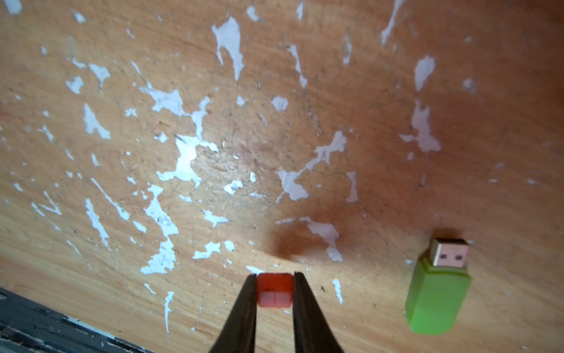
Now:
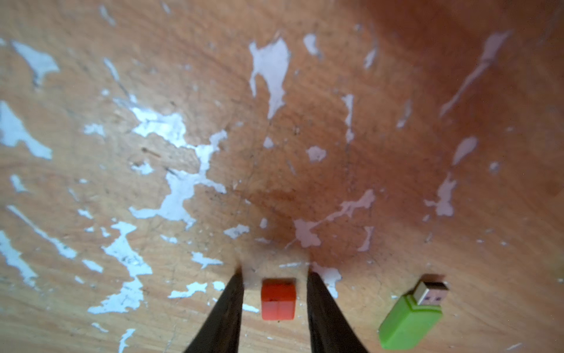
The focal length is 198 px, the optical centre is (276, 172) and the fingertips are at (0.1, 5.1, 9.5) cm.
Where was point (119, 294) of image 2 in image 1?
[159, 254]
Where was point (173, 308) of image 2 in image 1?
[198, 270]
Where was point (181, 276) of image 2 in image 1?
[200, 236]
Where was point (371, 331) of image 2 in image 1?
[396, 311]
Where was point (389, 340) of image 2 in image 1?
[413, 318]
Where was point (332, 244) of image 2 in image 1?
[319, 195]
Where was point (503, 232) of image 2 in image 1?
[523, 166]
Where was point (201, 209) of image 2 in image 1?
[203, 168]
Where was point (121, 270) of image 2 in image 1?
[157, 230]
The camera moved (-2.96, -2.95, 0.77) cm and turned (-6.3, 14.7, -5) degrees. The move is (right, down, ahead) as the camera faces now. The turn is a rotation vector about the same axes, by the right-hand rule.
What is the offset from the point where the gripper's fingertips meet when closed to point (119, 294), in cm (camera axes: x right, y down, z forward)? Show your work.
Same point in image 1: (159, 254)
Lens distortion: small
Corrected for the turn = (159, 254) rotated by (6.3, -14.7, 5) degrees = (76, 230)
Parallax in y = 230 - 294 = -64 px
Pixels from centre = 230 - 172 = 58 px
Depth = (focal length * move down - pixels from centre * move ahead) / parallax = (198 * (-2.95) - 58 * 0.77) / (-64) = (-584.1 - 44.66) / (-64) = -628.76 / (-64) = 9.8 cm
Right of the camera: about -7.8 cm
Down from the camera: about 5.7 cm
Offset = (right, down, depth) - fingertips = (-7.8, 5.7, 9.8) - (0.1, 5.1, 9.5) = (-7.9, 0.6, 0.3) cm
Would the fingertips close on that exact spot? no
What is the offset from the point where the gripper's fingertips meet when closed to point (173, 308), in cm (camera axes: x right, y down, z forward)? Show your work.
Same point in image 1: (198, 270)
Lens distortion: small
Corrected for the turn = (198, 270) rotated by (6.3, -14.7, 5) degrees = (128, 247)
Parallax in y = 247 - 308 = -61 px
Pixels from centre = 247 - 172 = 75 px
Depth = (focal length * move down - pixels from centre * move ahead) / parallax = (198 * (-2.95) - 75 * 0.77) / (-61) = (-584.1 - 57.75) / (-61) = -641.85 / (-61) = 10.5 cm
Right of the camera: about -5.5 cm
Down from the camera: about 6.8 cm
Offset = (right, down, depth) - fingertips = (-5.5, 6.8, 10.5) - (0.1, 5.1, 9.5) = (-5.6, 1.7, 1.0) cm
Would the fingertips close on that exact spot? no
